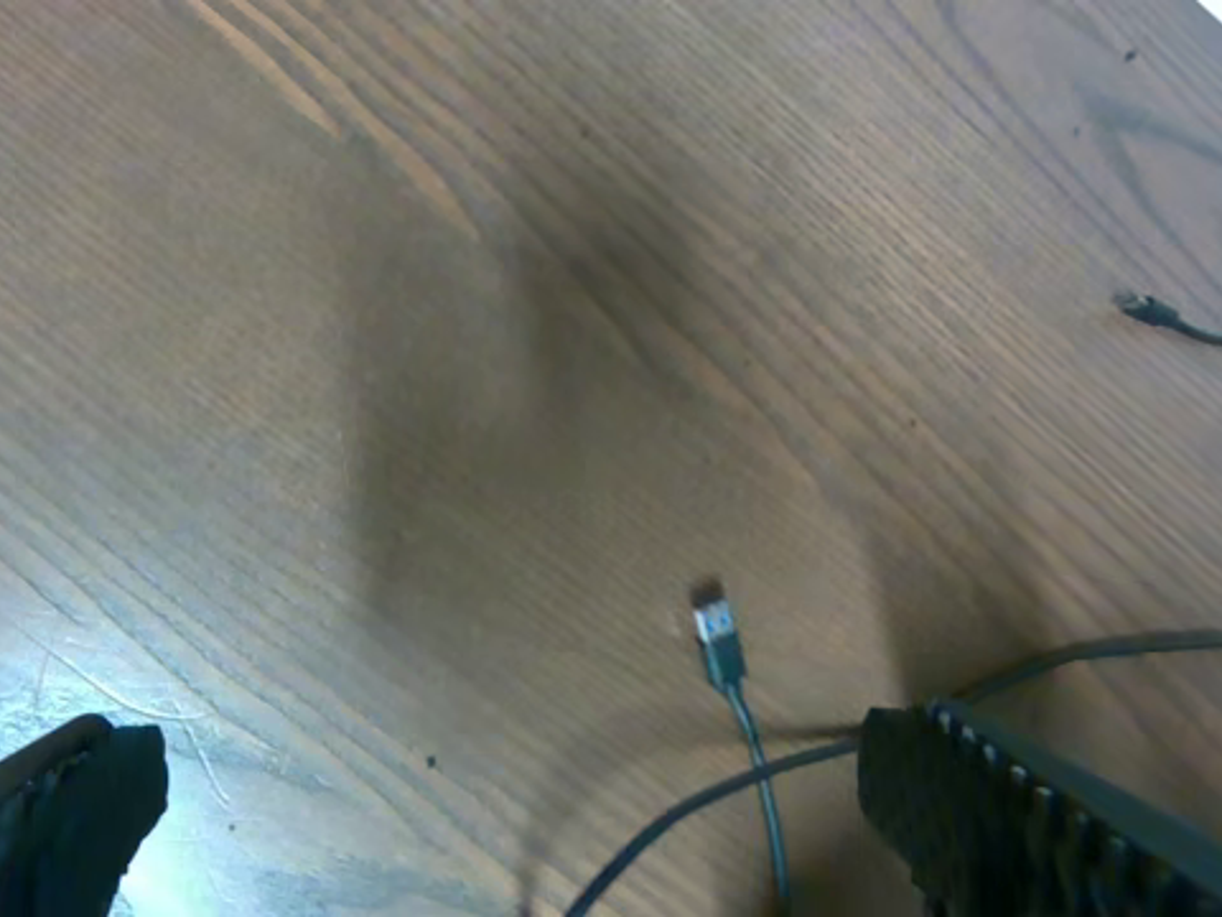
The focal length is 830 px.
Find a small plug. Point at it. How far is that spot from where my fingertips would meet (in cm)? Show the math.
Where the fingertips would meet: pixel (502, 753), depth ≈ 9.5 cm
Small plug: pixel (711, 607), depth ≈ 30.1 cm
Forward = object depth − fingertip depth = 30.1 − 9.5 = 20.6 cm
Right of the fingertips ≈ 7.4 cm
Down from the fingertips ≈ 2.0 cm
Distance = √(forward² + right² + down²) = √(20.6² + 7.4² + 2.0²) = 22.0 cm
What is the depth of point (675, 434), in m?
0.308
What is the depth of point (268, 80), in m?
0.287
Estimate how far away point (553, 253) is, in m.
0.306
